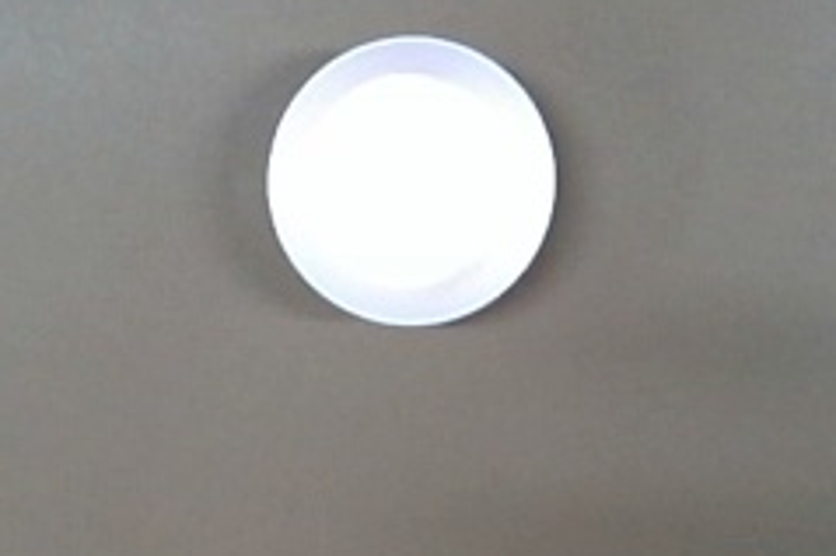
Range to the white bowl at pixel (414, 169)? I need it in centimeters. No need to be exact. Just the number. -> 61
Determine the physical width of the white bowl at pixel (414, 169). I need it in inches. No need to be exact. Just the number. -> 5
